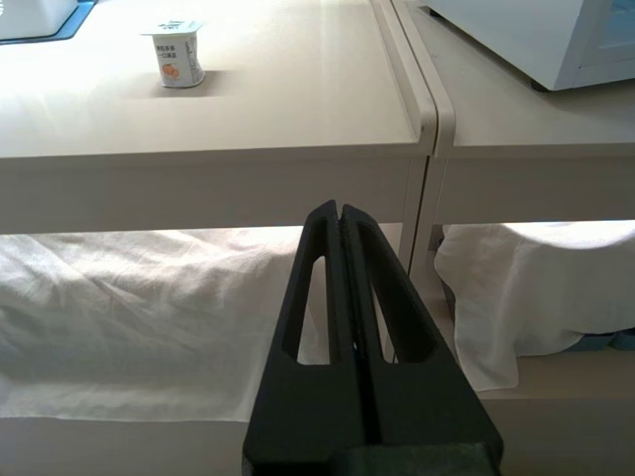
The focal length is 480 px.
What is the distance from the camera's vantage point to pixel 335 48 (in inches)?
23.54

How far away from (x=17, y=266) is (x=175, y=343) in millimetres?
293

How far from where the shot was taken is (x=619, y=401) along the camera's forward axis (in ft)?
2.66

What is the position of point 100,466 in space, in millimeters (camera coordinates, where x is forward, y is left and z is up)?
(951, 443, -467)

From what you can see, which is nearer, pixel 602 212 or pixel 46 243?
pixel 602 212

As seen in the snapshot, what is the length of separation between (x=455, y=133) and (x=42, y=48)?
556 mm

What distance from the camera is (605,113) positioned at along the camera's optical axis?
473mm

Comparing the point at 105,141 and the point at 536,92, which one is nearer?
the point at 105,141

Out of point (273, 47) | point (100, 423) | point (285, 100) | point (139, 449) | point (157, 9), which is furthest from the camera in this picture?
point (139, 449)

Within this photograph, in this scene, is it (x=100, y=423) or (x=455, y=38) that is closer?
(x=455, y=38)

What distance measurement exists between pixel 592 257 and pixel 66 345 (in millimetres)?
845

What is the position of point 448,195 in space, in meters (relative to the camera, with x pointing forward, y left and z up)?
(0.486, -0.131, 0.043)

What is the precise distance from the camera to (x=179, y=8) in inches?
28.90

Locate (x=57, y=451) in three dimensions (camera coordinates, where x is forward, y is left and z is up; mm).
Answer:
(897, 502, -412)

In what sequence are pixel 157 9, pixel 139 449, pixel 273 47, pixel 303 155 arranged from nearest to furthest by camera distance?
pixel 303 155
pixel 273 47
pixel 157 9
pixel 139 449

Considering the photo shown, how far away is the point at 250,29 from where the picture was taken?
65.5 cm

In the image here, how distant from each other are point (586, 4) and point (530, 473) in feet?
3.04

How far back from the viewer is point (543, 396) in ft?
2.63

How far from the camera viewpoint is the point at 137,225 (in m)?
0.50

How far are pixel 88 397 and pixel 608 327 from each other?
87.3 centimetres

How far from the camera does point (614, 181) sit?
1.538 feet

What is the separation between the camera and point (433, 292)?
0.92 m

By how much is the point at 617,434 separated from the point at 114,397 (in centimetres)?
90.6
